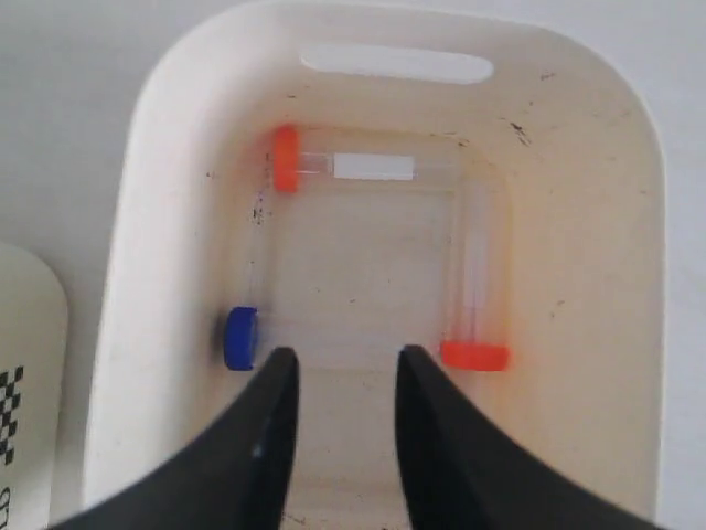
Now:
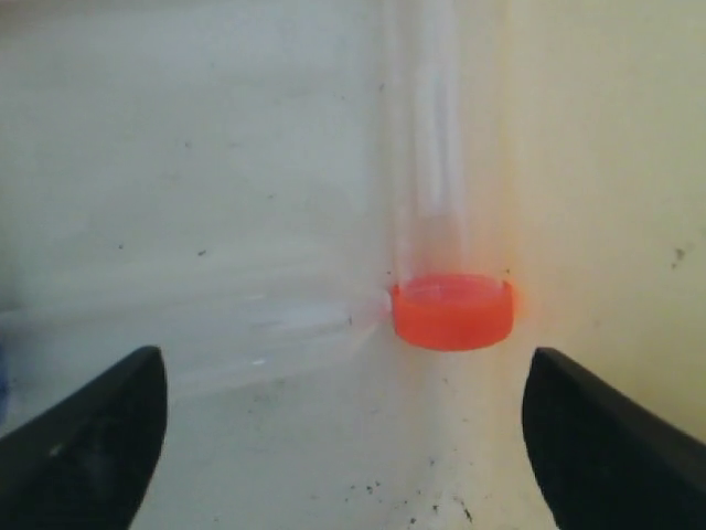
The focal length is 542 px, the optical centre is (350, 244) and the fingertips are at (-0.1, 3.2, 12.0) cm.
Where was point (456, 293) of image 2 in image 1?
[474, 343]
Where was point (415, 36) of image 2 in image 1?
[468, 219]
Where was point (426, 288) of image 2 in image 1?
[458, 339]
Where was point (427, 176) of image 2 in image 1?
[467, 286]
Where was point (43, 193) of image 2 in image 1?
[296, 264]
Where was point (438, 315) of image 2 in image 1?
[460, 349]
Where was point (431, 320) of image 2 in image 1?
[456, 351]
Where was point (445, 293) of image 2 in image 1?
[469, 342]
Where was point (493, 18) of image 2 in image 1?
[508, 214]
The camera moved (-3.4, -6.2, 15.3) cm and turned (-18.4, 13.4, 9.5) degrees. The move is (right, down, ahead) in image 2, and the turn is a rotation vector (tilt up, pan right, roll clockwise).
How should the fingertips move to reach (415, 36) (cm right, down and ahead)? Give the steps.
In image 1: (468, 219)
Lens distortion: small
Without the rotation = (468, 219) rotated by (18.4, -13.4, -9.5) degrees = (322, 28)
Shift in x = 322 − 415 = -93 px
Pixels from centre = 322 − 350 = -28 px
Depth = (focal length × move right − pixels from centre × move ahead) / shift = (542 × (-3.4) − (-28) × 15.3) / (-93) = (-1842.8 − (-428.4)) / (-93) = -1414.4 / (-93) = 15.2 cm
Right of the camera = (x − centre x) × depth / focal length = (415 − 350) × 15.2 / 542 = 1.8 cm
Down from the camera = (y − centre y) × depth / focal length = (36 − 244) × 15.2 / 542 = -5.8 cm
Offset = (right, down, depth) − fingertips = (1.8, -5.8, 15.2) − (-0.1, 3.2, 12.0) = (1.9, -9.0, 3.2) cm
If I closed now, would that point be between the fingertips? no
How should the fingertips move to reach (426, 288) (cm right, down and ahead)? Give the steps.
In image 1: (458, 339)
Lens distortion: small
Without the rotation = (458, 339) rotated by (18.4, -13.4, -9.5) degrees = (329, 155)
Shift in y = 155 − 288 = -133 px
Pixels from centre = 155 − 244 = -89 px
Depth = (focal length × move down − pixels from centre × move ahead) / shift = (542 × (-6.2) − (-89) × 15.3) / (-133) = (-3360.4 − (-1361.7)) / (-133) = -1998.7 / (-133) = 15.0 cm
Right of the camera = (x − centre x) × depth / focal length = (426 − 350) × 15.0 / 542 = 2.1 cm
Down from the camera = (y − centre y) × depth / focal length = (288 − 244) × 15.0 / 542 = 1.2 cm
Offset = (right, down, depth) − fingertips = (2.1, 1.2, 15.0) − (-0.1, 3.2, 12.0) = (2.2, -2.0, 3.0) cm
If I closed now, would that point be between the fingertips? no
